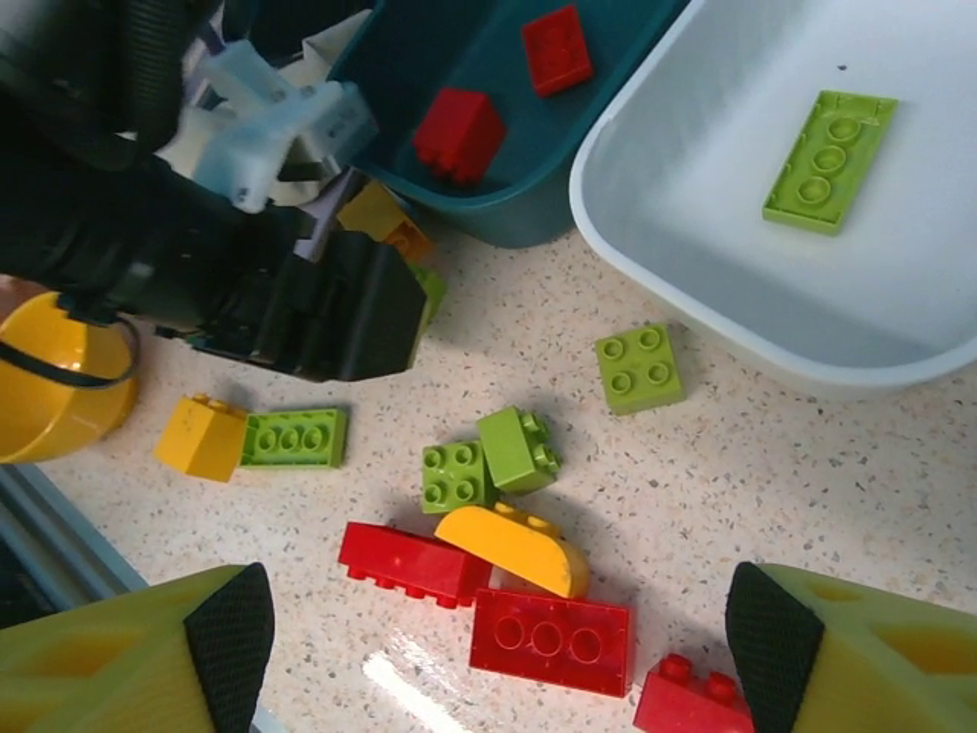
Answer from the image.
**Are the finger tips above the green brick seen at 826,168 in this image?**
No.

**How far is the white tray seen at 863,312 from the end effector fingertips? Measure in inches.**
About 8.8 inches.

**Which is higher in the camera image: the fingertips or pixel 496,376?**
Pixel 496,376.

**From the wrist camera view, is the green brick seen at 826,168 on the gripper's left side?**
No.

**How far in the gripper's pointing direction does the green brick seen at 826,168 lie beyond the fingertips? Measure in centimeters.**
About 20.6 centimeters.

